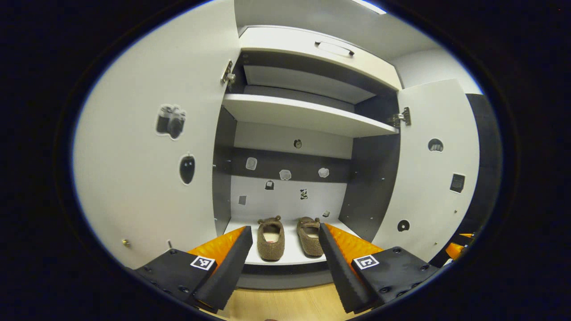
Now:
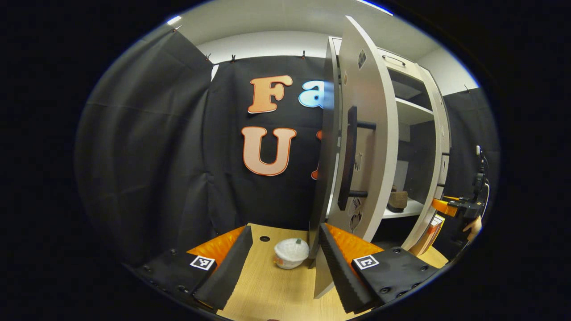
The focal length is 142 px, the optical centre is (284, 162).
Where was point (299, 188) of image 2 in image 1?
hidden
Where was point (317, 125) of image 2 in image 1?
hidden
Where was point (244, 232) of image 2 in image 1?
on the gripper
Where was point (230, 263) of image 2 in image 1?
on the gripper
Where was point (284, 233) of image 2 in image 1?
hidden
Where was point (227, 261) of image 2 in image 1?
on the gripper
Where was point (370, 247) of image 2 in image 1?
on the gripper
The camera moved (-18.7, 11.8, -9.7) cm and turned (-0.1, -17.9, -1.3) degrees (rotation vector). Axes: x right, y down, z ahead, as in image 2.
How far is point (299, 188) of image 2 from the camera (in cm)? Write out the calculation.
In image 1: hidden, so can't triangulate
Depth ≈ 81.5 cm
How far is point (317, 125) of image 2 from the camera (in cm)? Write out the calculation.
In image 1: hidden, so can't triangulate
Depth ≈ 77.6 cm
